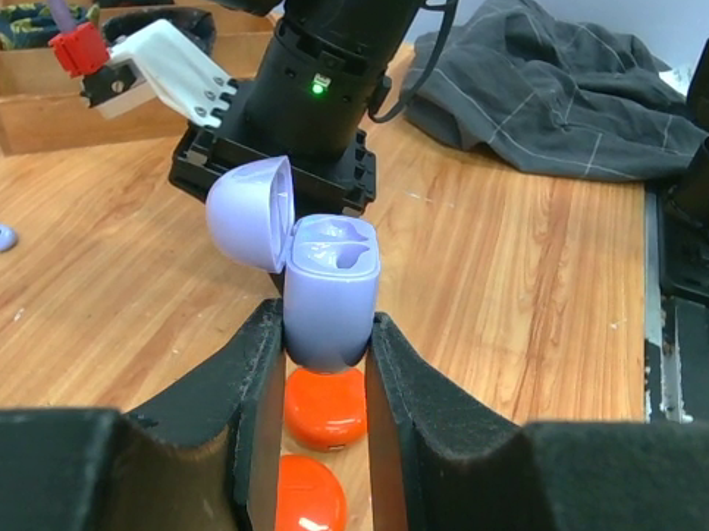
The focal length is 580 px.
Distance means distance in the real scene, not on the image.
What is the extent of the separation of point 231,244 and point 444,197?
0.36m

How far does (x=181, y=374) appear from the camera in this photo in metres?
0.31

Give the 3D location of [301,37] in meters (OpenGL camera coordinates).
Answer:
(-0.023, 0.099, -0.244)

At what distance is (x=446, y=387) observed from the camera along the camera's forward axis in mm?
92

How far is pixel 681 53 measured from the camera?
67.1cm

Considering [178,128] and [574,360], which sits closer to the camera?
[574,360]

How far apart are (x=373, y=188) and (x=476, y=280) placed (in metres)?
0.13

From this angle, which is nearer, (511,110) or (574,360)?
(574,360)

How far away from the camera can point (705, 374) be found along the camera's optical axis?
356 millimetres

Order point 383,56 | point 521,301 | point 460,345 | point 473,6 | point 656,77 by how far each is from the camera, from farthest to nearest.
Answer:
point 473,6 > point 656,77 > point 521,301 > point 460,345 > point 383,56

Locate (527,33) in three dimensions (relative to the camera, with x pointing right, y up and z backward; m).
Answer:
(0.168, 0.226, -0.555)

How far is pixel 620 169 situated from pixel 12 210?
0.48m

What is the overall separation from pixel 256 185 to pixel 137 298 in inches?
10.17

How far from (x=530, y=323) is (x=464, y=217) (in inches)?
4.26

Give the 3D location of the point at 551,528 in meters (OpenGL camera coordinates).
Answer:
(0.010, -0.014, -0.031)

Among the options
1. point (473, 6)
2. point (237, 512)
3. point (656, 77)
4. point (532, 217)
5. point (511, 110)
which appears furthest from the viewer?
point (473, 6)

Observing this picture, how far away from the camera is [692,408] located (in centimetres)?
33.5

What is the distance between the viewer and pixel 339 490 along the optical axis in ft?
0.84

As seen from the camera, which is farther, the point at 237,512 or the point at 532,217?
the point at 532,217

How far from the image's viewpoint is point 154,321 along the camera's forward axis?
33.6 cm

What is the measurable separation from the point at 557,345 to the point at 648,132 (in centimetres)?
26.2

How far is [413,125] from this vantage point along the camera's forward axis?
540 mm

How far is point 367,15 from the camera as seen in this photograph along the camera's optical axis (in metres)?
0.23
